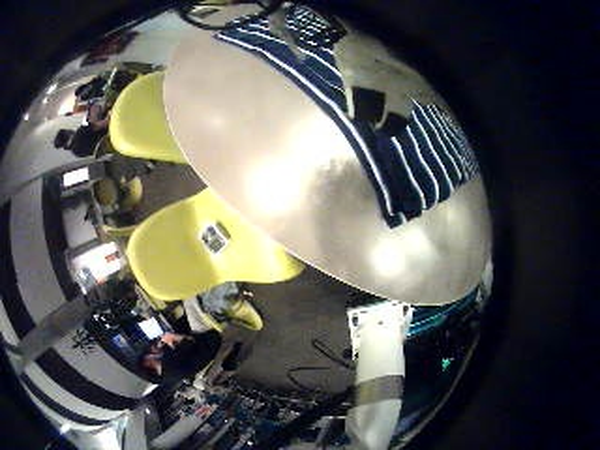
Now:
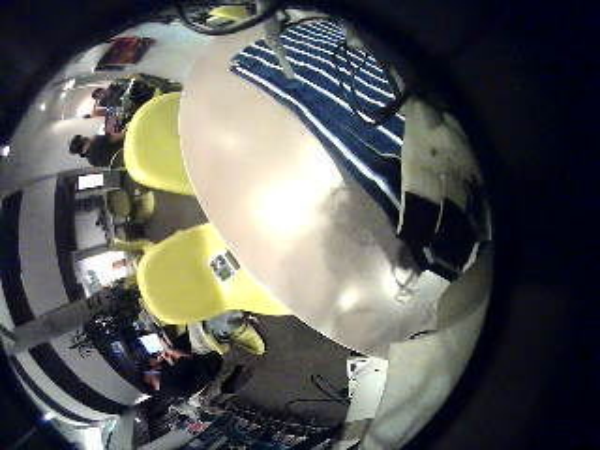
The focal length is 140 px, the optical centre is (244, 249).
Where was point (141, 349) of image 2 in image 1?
[142, 338]
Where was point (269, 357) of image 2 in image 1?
[267, 330]
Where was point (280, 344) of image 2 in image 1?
[277, 316]
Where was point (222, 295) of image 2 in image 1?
[215, 267]
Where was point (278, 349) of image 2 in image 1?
[275, 321]
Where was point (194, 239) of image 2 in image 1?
[182, 211]
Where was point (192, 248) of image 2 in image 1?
[181, 221]
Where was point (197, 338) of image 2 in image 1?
[196, 318]
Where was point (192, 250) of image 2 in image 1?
[181, 223]
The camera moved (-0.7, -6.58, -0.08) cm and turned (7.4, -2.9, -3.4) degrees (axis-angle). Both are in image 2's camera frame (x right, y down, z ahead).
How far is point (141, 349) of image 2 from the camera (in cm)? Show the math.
Same point in image 1: (142, 338)
Lens distortion: too large to triangulate
Depth by eye: about 210.4 cm
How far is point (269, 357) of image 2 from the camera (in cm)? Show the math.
Same point in image 1: (267, 330)
Lens distortion: too large to triangulate
Depth by eye: about 133.6 cm
